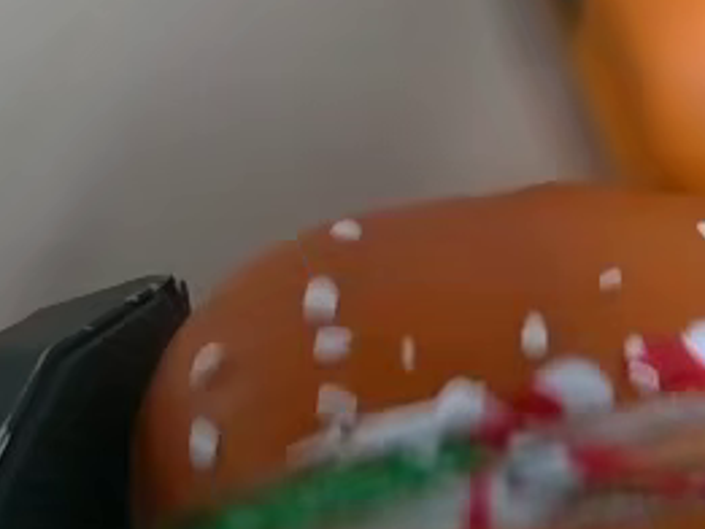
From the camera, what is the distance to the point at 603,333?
7.2 cm

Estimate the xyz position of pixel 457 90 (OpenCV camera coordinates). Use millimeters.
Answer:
(14, -23, 141)

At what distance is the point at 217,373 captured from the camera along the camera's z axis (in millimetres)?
76

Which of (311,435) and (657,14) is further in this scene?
(657,14)

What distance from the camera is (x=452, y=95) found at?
0.141 metres

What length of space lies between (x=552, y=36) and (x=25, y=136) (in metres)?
0.071

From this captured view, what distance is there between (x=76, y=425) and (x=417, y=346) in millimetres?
25

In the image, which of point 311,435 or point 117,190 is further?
point 117,190

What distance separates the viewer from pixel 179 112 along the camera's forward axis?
0.138 metres

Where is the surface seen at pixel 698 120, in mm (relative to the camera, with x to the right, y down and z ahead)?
(39, -16, 117)

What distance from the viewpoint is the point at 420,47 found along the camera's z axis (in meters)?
0.145

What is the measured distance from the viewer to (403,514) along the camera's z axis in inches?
2.66

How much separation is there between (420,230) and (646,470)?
25mm

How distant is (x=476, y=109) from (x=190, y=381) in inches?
2.93

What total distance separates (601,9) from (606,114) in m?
0.014

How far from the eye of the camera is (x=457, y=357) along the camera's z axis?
0.234 ft

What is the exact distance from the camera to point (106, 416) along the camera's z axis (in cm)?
8.2

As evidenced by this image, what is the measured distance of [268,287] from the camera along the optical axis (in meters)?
0.080

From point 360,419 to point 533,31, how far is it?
9.1cm

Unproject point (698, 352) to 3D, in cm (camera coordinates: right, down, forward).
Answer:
(2.4, 0.6, 7.2)
